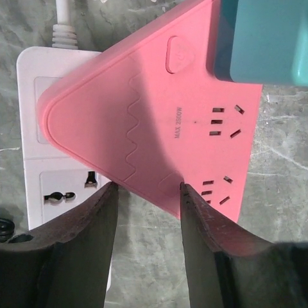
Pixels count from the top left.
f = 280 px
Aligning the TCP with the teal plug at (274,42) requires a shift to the right.
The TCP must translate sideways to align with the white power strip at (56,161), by 2.0 in to the left.
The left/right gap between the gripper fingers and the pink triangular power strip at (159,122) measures 0.2 in to the right.
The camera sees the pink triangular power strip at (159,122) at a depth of 5.3 in.
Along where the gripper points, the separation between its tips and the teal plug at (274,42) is 0.6 in.
